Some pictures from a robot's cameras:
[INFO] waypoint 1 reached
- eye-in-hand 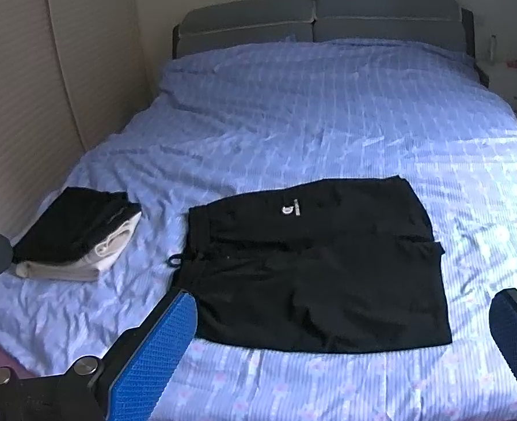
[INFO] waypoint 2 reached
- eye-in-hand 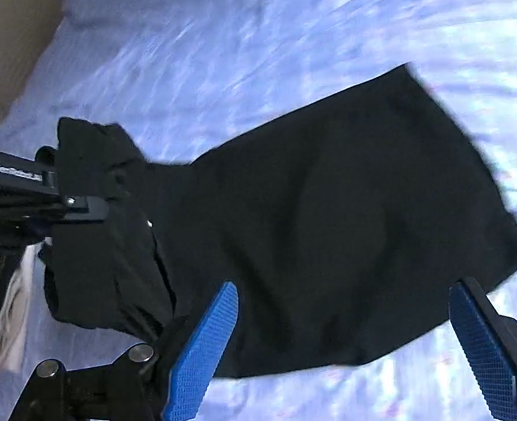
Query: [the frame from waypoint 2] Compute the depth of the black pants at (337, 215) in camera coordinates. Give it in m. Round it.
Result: About 0.3 m.
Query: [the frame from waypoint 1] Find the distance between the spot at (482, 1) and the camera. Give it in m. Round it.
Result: Approximately 1.6 m.
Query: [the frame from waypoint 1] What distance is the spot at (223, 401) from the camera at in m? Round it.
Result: Estimated at 0.5 m.
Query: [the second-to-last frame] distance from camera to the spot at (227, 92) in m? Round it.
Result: That's 1.6 m.
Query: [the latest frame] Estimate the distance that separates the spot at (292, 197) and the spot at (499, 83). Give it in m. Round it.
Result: roughly 0.3 m
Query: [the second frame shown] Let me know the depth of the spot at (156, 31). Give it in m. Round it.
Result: 0.7 m.
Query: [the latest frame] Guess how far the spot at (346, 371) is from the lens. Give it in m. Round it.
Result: The spot at (346, 371) sits about 0.3 m away.
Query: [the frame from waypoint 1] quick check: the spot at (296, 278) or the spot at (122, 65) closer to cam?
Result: The spot at (296, 278) is closer.
